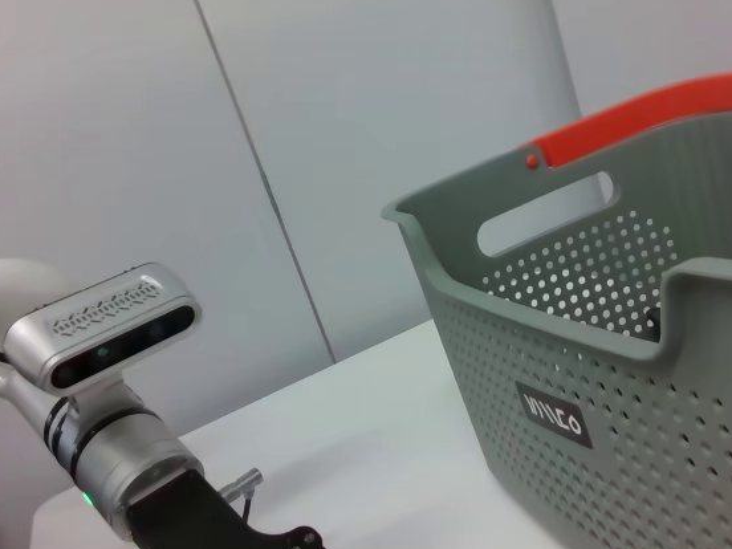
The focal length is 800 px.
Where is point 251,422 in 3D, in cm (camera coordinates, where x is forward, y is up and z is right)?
(77.9, -14.3, -11.1)

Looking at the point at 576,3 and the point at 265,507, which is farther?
the point at 576,3

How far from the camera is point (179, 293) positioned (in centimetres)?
46.7

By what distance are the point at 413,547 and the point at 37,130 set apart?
520mm

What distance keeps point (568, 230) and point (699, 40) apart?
240 millimetres

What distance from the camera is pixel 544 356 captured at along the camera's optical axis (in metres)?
0.362

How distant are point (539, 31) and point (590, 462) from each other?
642mm

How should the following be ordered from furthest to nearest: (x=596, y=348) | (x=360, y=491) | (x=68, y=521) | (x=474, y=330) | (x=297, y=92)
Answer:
1. (x=297, y=92)
2. (x=68, y=521)
3. (x=360, y=491)
4. (x=474, y=330)
5. (x=596, y=348)

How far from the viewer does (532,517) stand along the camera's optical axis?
0.489 meters

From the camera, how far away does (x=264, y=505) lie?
0.616 m

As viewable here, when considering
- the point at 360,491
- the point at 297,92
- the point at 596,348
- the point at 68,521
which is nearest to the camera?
the point at 596,348

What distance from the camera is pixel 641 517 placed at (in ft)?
1.135

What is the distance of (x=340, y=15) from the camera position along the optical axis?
32.47 inches

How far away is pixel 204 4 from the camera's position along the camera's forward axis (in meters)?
0.782

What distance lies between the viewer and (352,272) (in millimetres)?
884

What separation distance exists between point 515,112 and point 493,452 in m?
0.509

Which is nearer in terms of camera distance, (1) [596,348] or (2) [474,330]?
(1) [596,348]

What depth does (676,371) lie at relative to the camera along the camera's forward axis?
0.280 meters

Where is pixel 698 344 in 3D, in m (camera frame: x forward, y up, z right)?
(0.263, -0.023, 0.108)

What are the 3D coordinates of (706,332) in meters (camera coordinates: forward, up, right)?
(0.257, -0.018, 0.108)

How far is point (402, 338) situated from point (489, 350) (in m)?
0.433

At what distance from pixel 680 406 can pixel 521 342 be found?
99mm

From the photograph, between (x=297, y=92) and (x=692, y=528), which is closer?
(x=692, y=528)
